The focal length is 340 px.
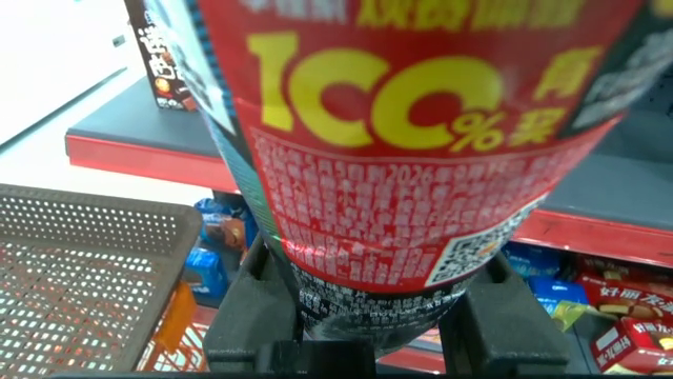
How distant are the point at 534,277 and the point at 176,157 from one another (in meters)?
0.66

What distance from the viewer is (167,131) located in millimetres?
443

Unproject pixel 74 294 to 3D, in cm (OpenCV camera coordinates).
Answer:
(-31.4, 11.8, 40.9)

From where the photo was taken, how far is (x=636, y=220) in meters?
0.39

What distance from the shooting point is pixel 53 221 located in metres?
0.43

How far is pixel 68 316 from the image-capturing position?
393 millimetres

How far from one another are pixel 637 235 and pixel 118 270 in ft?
1.98

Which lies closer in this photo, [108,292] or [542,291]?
[108,292]

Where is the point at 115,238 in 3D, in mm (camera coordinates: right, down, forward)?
(-281, 56, 435)

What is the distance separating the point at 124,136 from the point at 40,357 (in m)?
0.26

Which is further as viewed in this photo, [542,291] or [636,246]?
[542,291]

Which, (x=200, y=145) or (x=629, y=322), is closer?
(x=200, y=145)

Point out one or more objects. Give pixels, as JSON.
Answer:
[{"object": "wire-mesh cart", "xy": [85, 262]}]

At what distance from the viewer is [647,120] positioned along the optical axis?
1.864 feet

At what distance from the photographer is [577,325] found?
2.327ft

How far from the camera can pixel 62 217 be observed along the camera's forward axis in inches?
16.98

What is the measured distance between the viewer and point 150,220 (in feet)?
1.37

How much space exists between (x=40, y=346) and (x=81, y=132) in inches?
9.77
